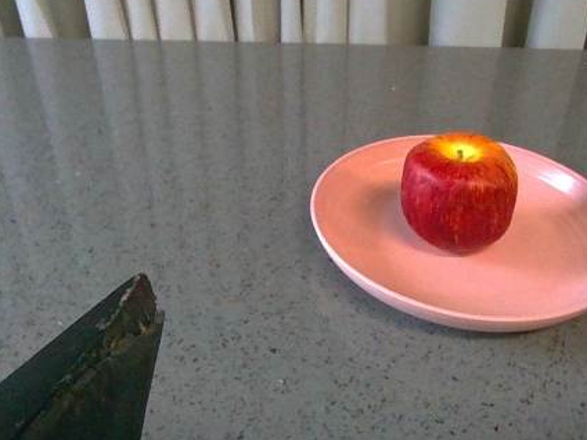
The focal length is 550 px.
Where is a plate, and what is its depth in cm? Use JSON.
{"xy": [537, 289], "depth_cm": 31.3}
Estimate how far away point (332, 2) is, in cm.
69.3
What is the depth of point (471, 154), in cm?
32.3
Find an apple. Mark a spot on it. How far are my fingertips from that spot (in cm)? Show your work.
Where the fingertips would meet: pixel (376, 282), depth ≈ 10.2 cm
Apple: pixel (458, 193), depth ≈ 30.3 cm
Forward = object depth - fingertip depth = 30.3 - 10.2 = 20.1 cm
Right of the fingertips ≈ 6.3 cm
Down from the fingertips ≈ -0.6 cm
Total distance = sqrt(forward^2 + right^2 + down^2) = sqrt(20.1^2 + 6.3^2 + (-0.6)^2) = 21.1 cm
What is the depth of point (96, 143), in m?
0.475
